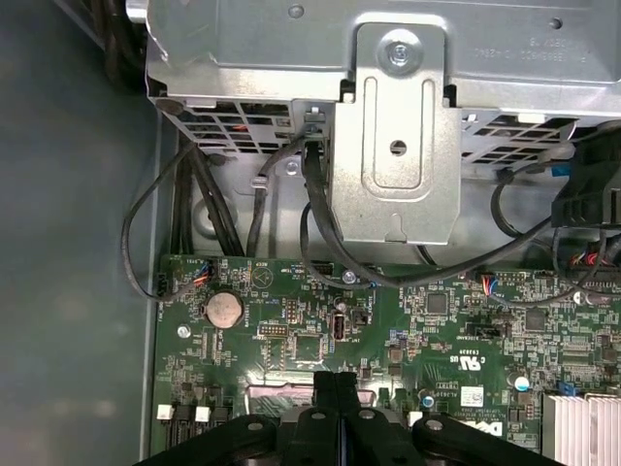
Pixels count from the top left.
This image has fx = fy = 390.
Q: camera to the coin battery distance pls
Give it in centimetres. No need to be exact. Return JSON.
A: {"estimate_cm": 22}
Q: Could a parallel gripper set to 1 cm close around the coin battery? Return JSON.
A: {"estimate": false}
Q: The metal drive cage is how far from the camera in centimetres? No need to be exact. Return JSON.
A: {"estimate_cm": 14}
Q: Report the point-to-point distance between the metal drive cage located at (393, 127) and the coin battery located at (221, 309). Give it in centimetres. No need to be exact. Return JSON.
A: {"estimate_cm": 14}
